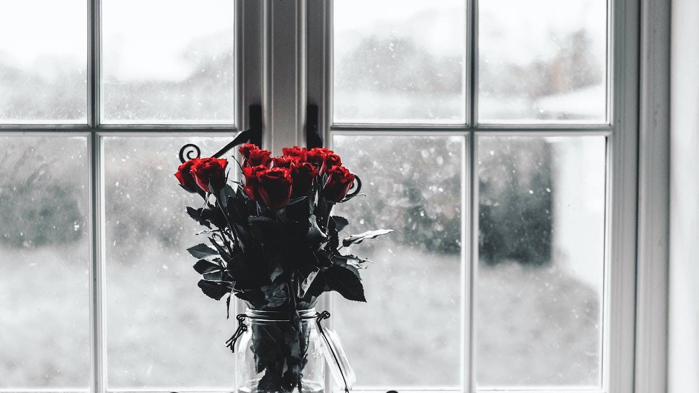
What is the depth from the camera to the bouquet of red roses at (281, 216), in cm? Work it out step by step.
Edge pixels: (181, 149), (365, 300)
Real size parallel to the image plane: about 35.6 cm
Size in the image = sqrt((365 - 181)^2 + (300 - 149)^2) = 238 px
Focal length: about 700 px
Distance from the camera = focal length * real size / size in the image = 700 * 35.6 / 238 = 104.7 cm
